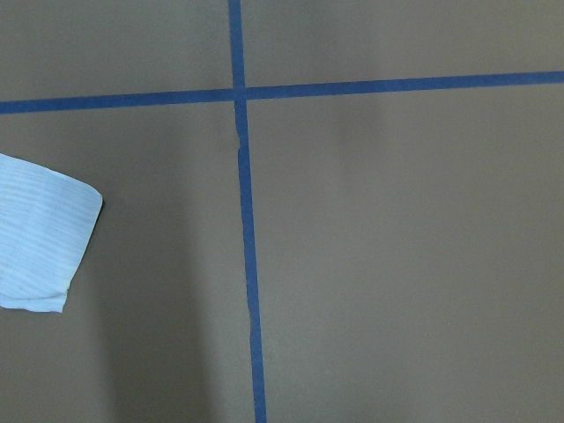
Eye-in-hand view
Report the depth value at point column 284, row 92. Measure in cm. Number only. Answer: 33.4
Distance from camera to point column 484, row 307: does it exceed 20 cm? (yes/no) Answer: yes
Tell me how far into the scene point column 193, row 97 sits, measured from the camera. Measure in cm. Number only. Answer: 33.1
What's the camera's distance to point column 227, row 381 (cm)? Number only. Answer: 34.7
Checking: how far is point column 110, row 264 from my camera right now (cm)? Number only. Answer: 33.7
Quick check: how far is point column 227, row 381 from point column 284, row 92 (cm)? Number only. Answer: 24.7
